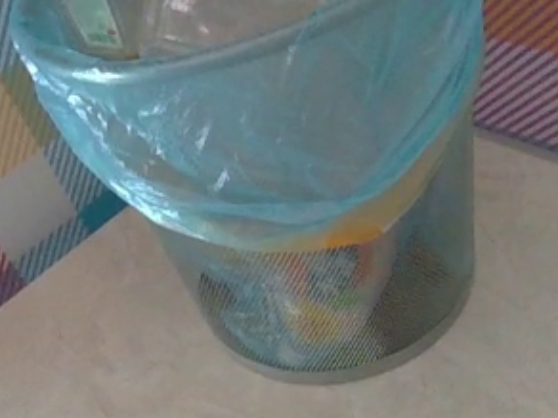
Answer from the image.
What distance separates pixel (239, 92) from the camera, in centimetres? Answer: Estimated at 34.8cm.
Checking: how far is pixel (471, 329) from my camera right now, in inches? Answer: Approximately 21.2in.
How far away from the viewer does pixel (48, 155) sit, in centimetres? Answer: Its depth is about 73.9cm.
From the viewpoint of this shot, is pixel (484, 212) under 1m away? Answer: Yes.
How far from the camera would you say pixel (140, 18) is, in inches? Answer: Approximately 16.6in.
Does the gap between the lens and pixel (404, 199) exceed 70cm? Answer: No.
